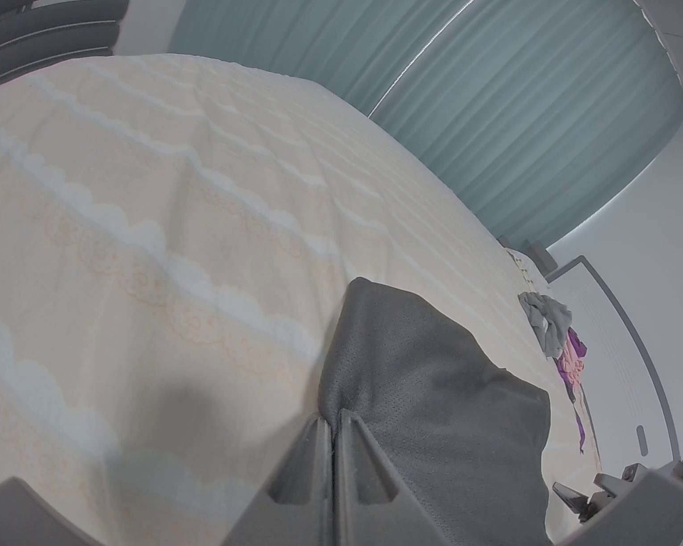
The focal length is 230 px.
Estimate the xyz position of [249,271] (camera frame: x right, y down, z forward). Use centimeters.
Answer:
(-4.7, -0.1, 11.3)

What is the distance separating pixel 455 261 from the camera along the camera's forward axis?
36.0cm

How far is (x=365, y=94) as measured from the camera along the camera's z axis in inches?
48.00

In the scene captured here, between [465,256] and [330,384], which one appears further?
[465,256]

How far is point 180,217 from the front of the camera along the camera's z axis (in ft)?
0.345

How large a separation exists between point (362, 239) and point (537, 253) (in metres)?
2.021

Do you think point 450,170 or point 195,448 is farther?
point 450,170

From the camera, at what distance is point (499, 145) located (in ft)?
3.994

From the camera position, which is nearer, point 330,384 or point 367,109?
point 330,384

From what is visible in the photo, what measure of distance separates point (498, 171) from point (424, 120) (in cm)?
59.7

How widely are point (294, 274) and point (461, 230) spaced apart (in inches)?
22.71

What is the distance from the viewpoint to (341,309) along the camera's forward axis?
0.452 feet

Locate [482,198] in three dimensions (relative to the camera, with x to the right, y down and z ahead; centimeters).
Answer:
(99.7, -54.7, 146.6)

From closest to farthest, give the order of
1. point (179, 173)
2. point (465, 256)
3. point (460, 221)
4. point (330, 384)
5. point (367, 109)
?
1. point (330, 384)
2. point (179, 173)
3. point (465, 256)
4. point (460, 221)
5. point (367, 109)

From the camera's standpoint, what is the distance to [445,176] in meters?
1.439

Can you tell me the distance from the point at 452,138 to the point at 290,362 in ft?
5.416

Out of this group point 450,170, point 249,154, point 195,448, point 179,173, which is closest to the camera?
point 195,448

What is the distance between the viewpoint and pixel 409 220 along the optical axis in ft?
1.086

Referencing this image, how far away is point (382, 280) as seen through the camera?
18.5 centimetres

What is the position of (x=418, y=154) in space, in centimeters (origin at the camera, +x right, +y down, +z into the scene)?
(50.2, -78.0, 139.3)

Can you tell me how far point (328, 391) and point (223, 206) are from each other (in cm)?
12.0

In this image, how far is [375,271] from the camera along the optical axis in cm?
18.7

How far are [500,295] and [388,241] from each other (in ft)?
1.244
